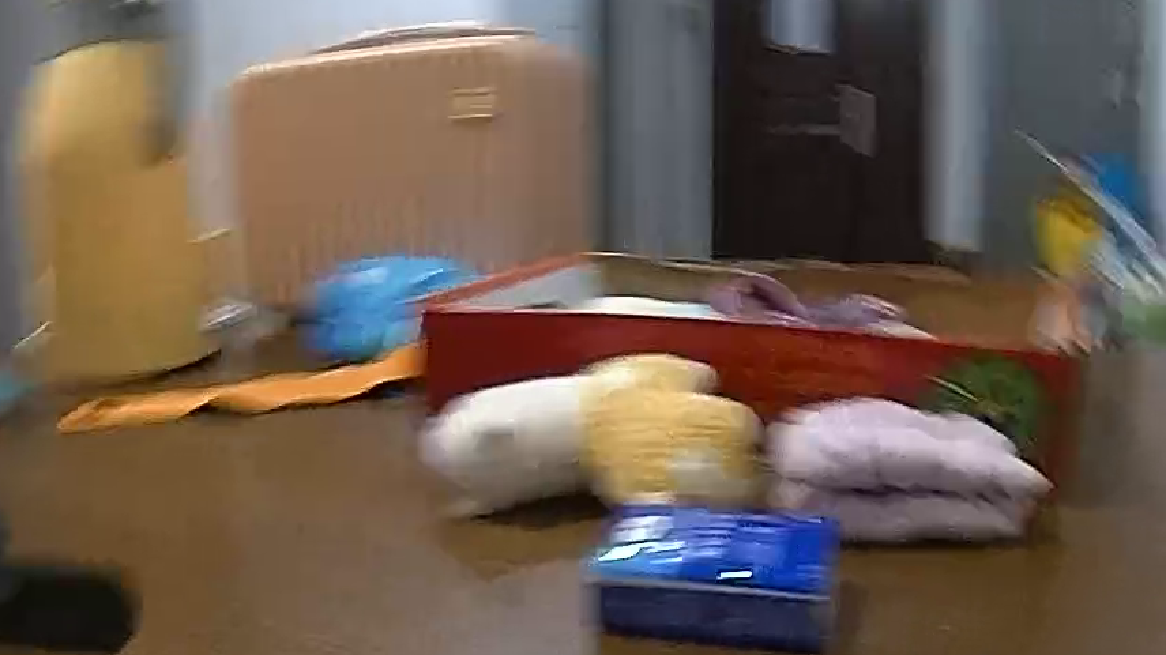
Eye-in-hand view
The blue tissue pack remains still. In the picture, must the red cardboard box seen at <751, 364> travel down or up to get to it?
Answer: down
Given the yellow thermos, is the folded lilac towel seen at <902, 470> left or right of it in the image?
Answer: right
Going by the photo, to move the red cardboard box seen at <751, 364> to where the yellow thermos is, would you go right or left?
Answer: left
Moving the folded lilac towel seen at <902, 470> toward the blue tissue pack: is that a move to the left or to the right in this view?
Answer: left
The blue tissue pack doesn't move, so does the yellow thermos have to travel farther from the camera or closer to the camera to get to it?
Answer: closer
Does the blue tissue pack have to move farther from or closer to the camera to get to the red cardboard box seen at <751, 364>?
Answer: farther
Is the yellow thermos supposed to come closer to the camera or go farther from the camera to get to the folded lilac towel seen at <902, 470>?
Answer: closer
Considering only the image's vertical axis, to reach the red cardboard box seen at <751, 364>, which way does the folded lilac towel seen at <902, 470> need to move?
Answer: up
